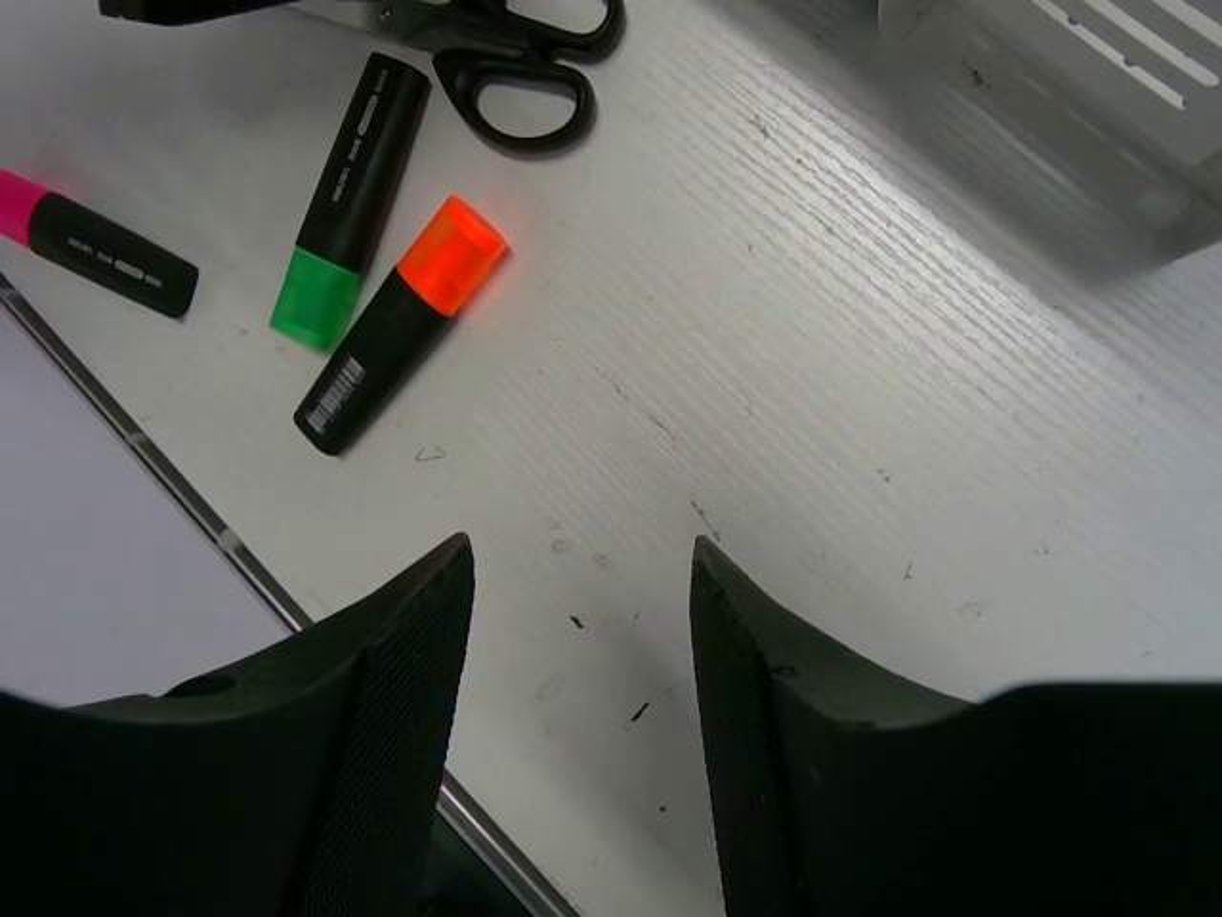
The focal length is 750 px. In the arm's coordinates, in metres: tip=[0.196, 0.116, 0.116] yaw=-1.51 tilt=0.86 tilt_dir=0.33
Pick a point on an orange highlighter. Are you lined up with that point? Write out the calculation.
Orange highlighter: at (455, 253)
Spot straight below the gripper: (686, 499)
Offset right in the picture: about -0.078 m
Offset up in the picture: about 0.082 m
Picture right, in the arm's axes = (cos(yaw), sin(yaw)) = (cos(-1.51), sin(-1.51)) = (0.061, -0.998)
Picture up, in the arm's axes = (-sin(yaw), cos(yaw)) = (0.998, 0.061)
Move = offset right * picture right + offset up * picture up = -0.078 * (0.061, -0.998) + 0.082 * (0.998, 0.061) = (0.077, 0.083) m
Target = tip + move = (0.196, 0.116) + (0.077, 0.083) = (0.273, 0.199) m
Distance to move = sqrt(0.077^2 + 0.083^2) = 0.113 m
Lined up (within 0.02 m)? 0.113 >= 0.02, so no
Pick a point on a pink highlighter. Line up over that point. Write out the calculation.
Pink highlighter: at (62, 230)
Spot straight below the gripper: (686, 499)
Offset right in the picture: about -0.256 m
Offset up in the picture: about 0.102 m
Picture right, in the arm's axes = (cos(yaw), sin(yaw)) = (cos(-1.51), sin(-1.51)) = (0.061, -0.998)
Picture up, in the arm's axes = (-sin(yaw), cos(yaw)) = (0.998, 0.061)
Move = offset right * picture right + offset up * picture up = -0.256 * (0.061, -0.998) + 0.102 * (0.998, 0.061) = (0.086, 0.262) m
Target = tip + move = (0.196, 0.116) + (0.086, 0.262) = (0.282, 0.378) m
Distance to move = sqrt(0.086^2 + 0.262^2) = 0.276 m
Lined up before the move (within 0.02 m)? 0.276 >= 0.02, so no
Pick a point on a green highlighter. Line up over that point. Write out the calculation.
Green highlighter: at (354, 199)
Spot straight below the gripper: (686, 499)
Offset right in the picture: about -0.118 m
Offset up in the picture: about 0.103 m
Picture right, in the arm's axes = (cos(yaw), sin(yaw)) = (cos(-1.51), sin(-1.51)) = (0.061, -0.998)
Picture up, in the arm's axes = (-sin(yaw), cos(yaw)) = (0.998, 0.061)
Move = offset right * picture right + offset up * picture up = -0.118 * (0.061, -0.998) + 0.103 * (0.998, 0.061) = (0.096, 0.124) m
Target = tip + move = (0.196, 0.116) + (0.096, 0.124) = (0.292, 0.240) m
Distance to move = sqrt(0.096^2 + 0.124^2) = 0.157 m
Lined up before the move (within 0.02 m)? 0.157 >= 0.02, so no
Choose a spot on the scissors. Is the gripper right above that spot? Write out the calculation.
Scissors: at (482, 46)
Spot straight below the gripper: (686, 499)
Offset right in the picture: about -0.072 m
Offset up in the picture: about 0.153 m
Picture right, in the arm's axes = (cos(yaw), sin(yaw)) = (cos(-1.51), sin(-1.51)) = (0.061, -0.998)
Picture up, in the arm's axes = (-sin(yaw), cos(yaw)) = (0.998, 0.061)
Move = offset right * picture right + offset up * picture up = -0.072 * (0.061, -0.998) + 0.153 * (0.998, 0.061) = (0.148, 0.081) m
Target = tip + move = (0.196, 0.116) + (0.148, 0.081) = (0.344, 0.197) m
Distance to move = sqrt(0.148^2 + 0.081^2) = 0.169 m
Lined up (within 0.02 m)? 0.169 >= 0.02, so no
